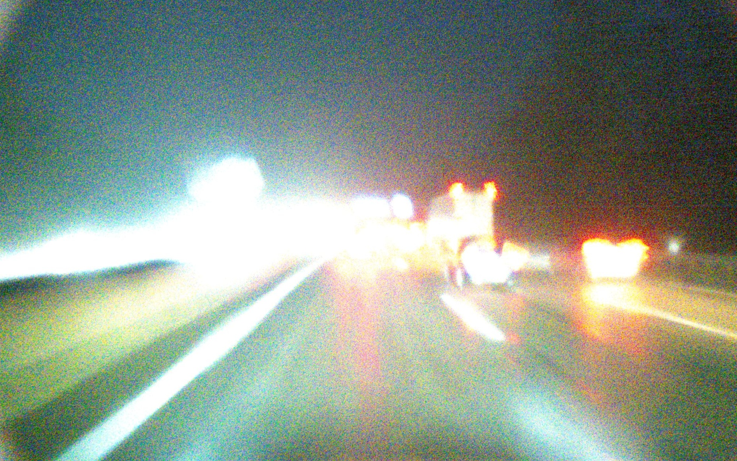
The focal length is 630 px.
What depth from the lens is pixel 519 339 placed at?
370 inches

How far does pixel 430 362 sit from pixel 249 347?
2508 millimetres

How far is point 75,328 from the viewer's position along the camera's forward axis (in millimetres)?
6595

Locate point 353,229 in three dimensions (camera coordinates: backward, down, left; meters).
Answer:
(-29.43, -0.04, 0.67)

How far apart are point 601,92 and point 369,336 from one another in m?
48.1

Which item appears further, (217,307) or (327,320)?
(217,307)

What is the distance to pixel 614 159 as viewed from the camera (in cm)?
4924

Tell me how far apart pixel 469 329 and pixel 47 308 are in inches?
241

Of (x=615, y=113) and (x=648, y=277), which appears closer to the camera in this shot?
(x=648, y=277)

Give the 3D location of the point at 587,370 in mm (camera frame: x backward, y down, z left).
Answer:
(-7143, 1505, -2469)

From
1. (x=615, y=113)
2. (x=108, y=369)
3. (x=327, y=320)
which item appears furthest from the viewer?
(x=615, y=113)

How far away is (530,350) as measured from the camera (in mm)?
8418

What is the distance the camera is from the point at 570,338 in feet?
30.4

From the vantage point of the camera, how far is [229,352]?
8.34 m

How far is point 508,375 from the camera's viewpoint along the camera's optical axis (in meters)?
7.00

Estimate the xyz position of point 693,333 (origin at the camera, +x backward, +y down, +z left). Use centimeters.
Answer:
(-988, 153, -508)

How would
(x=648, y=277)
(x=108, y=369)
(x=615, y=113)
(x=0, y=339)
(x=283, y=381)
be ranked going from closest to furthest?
(x=0, y=339)
(x=283, y=381)
(x=108, y=369)
(x=648, y=277)
(x=615, y=113)

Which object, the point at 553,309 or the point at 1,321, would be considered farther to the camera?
the point at 553,309

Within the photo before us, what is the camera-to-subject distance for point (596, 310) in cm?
1279

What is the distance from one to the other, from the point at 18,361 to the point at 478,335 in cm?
616

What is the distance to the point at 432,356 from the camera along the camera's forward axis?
7.84 meters

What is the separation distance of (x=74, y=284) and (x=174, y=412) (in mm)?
2798

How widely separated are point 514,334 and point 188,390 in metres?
5.10
